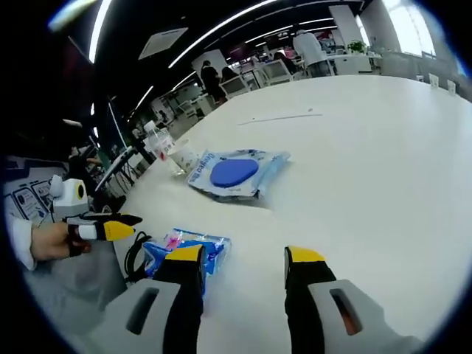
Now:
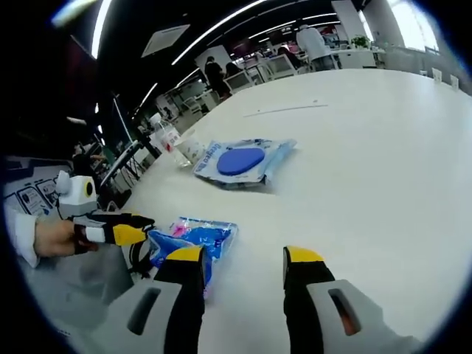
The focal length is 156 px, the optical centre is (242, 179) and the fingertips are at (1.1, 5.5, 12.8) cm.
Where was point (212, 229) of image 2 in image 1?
[206, 243]
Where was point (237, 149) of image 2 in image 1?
[230, 159]
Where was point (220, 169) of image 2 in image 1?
[213, 180]
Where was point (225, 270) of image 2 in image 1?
[219, 284]
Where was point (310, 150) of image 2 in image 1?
[304, 162]
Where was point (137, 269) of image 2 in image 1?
[132, 279]
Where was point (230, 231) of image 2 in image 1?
[223, 246]
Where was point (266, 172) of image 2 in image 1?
[259, 186]
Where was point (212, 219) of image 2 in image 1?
[206, 232]
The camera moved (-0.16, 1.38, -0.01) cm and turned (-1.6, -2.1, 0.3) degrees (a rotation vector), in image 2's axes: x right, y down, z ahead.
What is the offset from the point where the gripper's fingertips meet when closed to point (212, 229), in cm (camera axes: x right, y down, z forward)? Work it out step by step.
In image 1: (206, 243)
Lens distortion: small
Corrected for the turn = (206, 243) rotated by (1.6, 2.1, -0.3) degrees = (213, 238)
Shift in y = 238 - 229 = 9 px, too small to triangulate
Estimated depth ~ 20.0 cm
Right of the camera ~ -4.0 cm
Down from the camera ~ 6.8 cm
Offset = (right, down, depth) - fingertips = (-4.0, 6.8, 20.0) - (1.1, 5.5, 12.8) = (-5.1, 1.3, 7.2) cm
Would the fingertips close on that exact spot? no
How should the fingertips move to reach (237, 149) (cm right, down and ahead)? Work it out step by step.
In image 1: (230, 159)
Lens distortion: small
Corrected for the turn = (230, 159) rotated by (1.6, 2.1, -0.3) degrees = (236, 155)
Shift in y = 155 - 149 = 6 px, too small to triangulate
Estimated depth ~ 33.8 cm
Right of the camera ~ -1.2 cm
Down from the camera ~ -6.6 cm
Offset = (right, down, depth) - fingertips = (-1.2, -6.6, 33.8) - (1.1, 5.5, 12.8) = (-2.3, -12.1, 21.0) cm
Would the fingertips close on that exact spot? no
